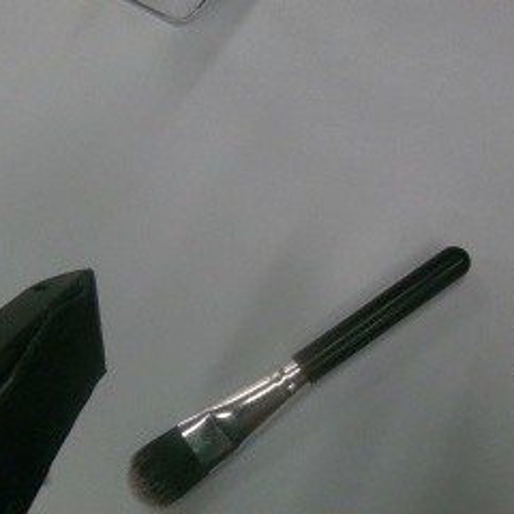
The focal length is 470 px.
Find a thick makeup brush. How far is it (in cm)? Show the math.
Pixel: (296, 375)
Edge pixels: (133, 491), (468, 267)
Span in pixels = √((468 − 133)² + (491 − 267)²) = 403 px
Physical span ≈ 14.3 cm
Distance = focal length × physical span ÷ span in pixels = 470 × 14.3 ÷ 403 = 16.7 cm
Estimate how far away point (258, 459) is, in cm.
16.0
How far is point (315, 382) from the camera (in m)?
0.17
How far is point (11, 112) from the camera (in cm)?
20.3
